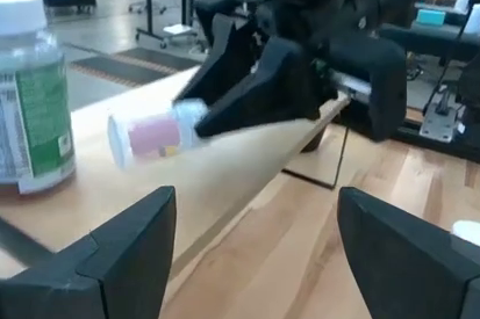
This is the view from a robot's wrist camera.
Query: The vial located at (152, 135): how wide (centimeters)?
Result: 2.9 centimeters
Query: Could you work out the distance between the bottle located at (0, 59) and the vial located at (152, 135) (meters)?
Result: 0.088 meters
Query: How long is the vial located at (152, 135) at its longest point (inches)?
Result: 2.1 inches
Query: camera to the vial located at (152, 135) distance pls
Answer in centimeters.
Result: 22.7 centimeters
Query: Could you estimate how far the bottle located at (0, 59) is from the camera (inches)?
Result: 7.4 inches
